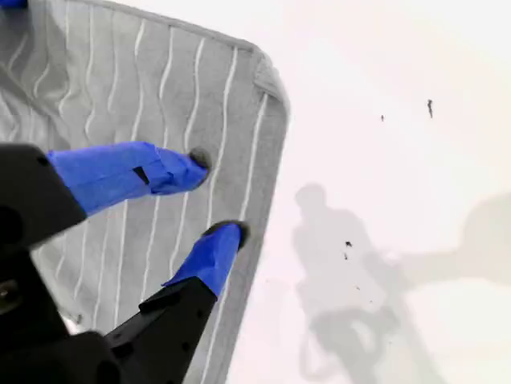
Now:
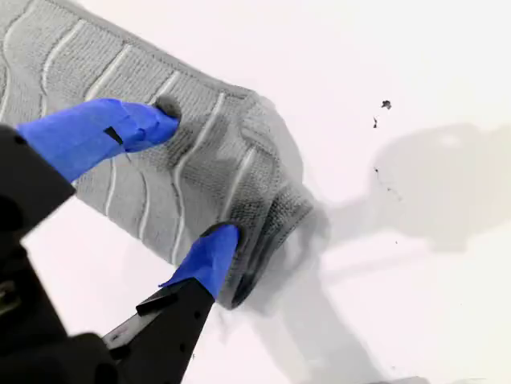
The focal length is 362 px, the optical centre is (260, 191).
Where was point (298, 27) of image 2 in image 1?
[290, 217]
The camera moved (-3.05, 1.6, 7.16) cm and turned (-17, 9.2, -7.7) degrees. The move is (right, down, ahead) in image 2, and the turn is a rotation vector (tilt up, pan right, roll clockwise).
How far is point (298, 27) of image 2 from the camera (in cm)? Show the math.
In image 1: (290, 217)
Lens distortion: small
With the camera's turn undone = (290, 217) rotated by (17, -9.2, 7.7) degrees = (235, 108)
Parallax in y = 108 − 27 = 81 px
Pixels from centre = 108 − 191 = -83 px
Depth = (focal length × move down − pixels from centre × move ahead) ÷ parallax = (362 × 1.6 − (-83) × 7.16) ÷ 81 = (579.2 − (-594.28)) ÷ 81 = 1173.48 ÷ 81 = 14.5 cm
